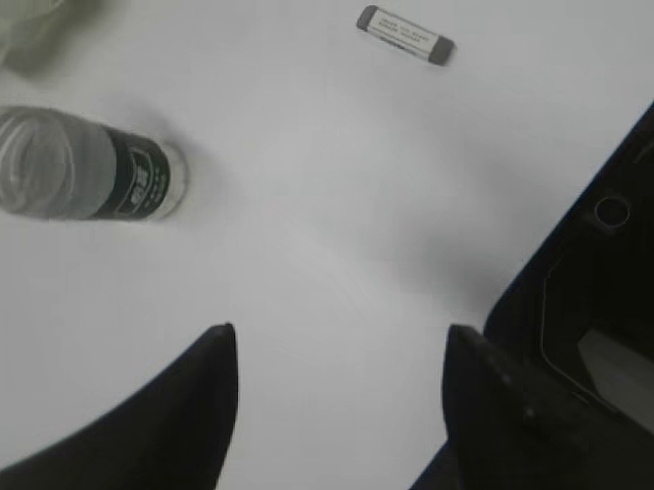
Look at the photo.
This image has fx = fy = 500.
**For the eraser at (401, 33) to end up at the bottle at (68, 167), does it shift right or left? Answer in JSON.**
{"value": "left"}

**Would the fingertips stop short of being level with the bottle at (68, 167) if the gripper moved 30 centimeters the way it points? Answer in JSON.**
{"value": false}

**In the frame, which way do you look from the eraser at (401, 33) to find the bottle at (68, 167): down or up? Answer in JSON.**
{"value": "down"}

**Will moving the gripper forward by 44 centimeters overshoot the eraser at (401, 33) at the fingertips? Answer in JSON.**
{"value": true}

